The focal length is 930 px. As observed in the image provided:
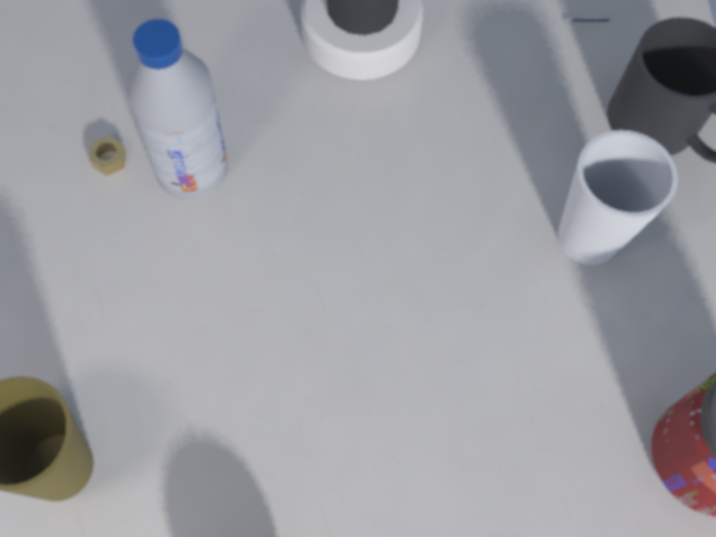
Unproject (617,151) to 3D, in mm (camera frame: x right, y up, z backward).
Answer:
(180, 82, -654)

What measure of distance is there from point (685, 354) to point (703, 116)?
0.18 metres

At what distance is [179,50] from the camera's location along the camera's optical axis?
0.58 m

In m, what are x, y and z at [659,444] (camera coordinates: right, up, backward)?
(0.200, -0.117, -0.635)

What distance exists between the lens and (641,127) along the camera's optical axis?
0.72m

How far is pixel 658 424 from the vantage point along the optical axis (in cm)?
65.1

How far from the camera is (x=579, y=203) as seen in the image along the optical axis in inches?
25.16

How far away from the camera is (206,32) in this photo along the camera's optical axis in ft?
2.57

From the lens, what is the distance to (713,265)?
0.71 meters

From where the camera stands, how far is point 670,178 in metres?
0.63

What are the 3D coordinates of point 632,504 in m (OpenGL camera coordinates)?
(0.184, -0.158, -0.643)

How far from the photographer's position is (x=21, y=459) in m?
0.62

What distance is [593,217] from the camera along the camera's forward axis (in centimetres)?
63.4
